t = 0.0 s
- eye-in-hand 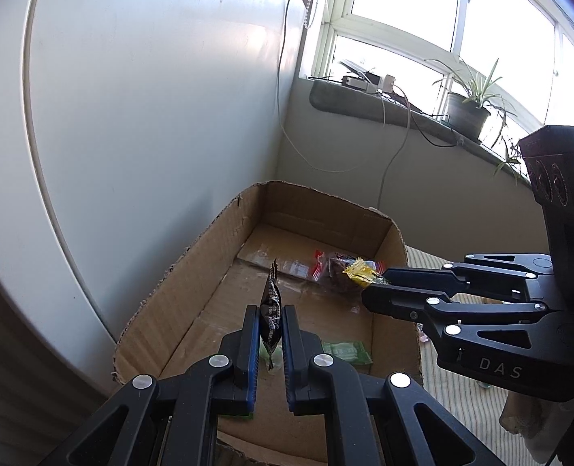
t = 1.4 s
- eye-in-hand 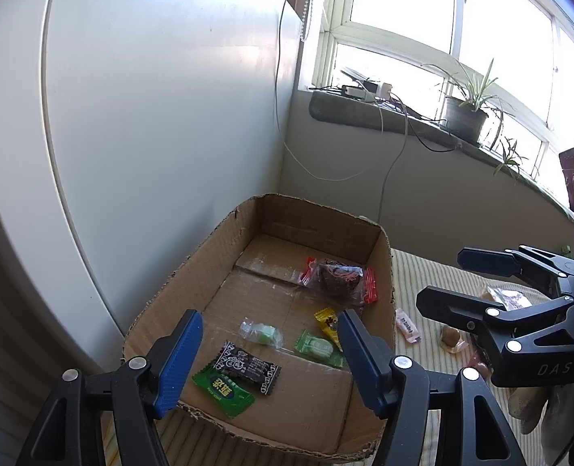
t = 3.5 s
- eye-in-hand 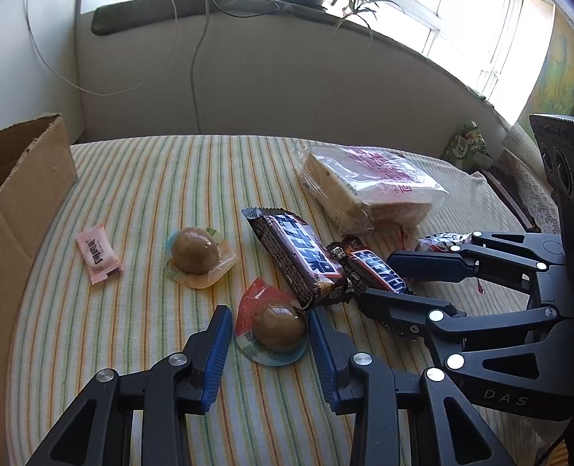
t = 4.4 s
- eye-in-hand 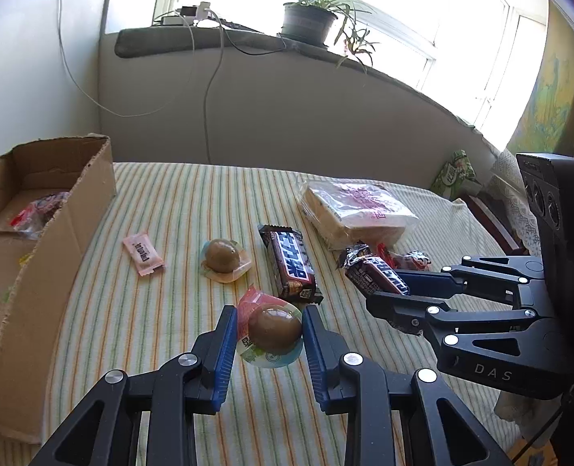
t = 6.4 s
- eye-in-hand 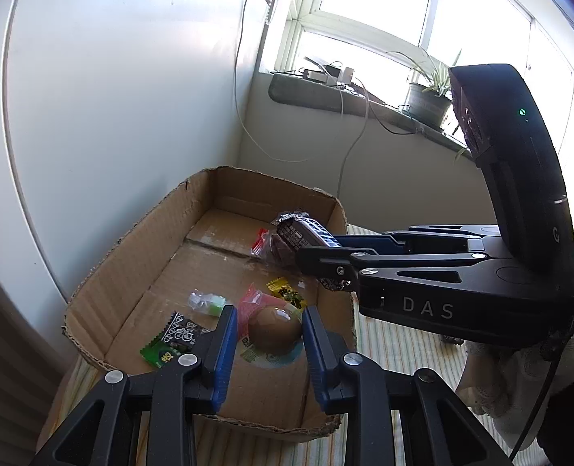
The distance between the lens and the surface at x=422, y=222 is 73.2cm.
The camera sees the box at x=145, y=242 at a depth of 18.5cm.
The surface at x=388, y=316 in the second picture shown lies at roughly 18.4cm from the camera.
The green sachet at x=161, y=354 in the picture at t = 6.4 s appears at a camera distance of 14.5cm.
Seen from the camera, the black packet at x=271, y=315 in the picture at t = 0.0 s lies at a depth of 11.0cm.
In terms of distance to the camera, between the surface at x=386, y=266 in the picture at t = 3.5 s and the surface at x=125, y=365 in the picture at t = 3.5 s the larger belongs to the surface at x=386, y=266 in the picture at t = 3.5 s.
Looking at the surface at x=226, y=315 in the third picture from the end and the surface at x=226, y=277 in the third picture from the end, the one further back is the surface at x=226, y=277 in the third picture from the end.
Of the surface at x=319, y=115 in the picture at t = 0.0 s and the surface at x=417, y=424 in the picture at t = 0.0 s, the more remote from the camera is the surface at x=319, y=115 in the picture at t = 0.0 s.
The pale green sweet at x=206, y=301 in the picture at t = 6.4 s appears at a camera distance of 19.0cm.
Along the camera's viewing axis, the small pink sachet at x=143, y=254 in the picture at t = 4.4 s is 17.1cm out.
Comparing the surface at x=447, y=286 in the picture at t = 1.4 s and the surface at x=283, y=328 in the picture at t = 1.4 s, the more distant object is the surface at x=447, y=286 in the picture at t = 1.4 s.
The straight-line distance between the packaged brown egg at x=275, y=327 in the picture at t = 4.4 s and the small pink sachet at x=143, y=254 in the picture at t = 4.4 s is 12.6cm.
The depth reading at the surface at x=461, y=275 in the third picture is 12.4cm.
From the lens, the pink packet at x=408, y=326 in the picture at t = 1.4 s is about 24.2cm away.
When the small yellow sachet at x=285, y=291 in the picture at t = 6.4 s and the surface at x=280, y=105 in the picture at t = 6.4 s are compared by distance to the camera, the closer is the small yellow sachet at x=285, y=291 in the picture at t = 6.4 s.
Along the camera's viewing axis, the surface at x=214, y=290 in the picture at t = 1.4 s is 24.0cm out.
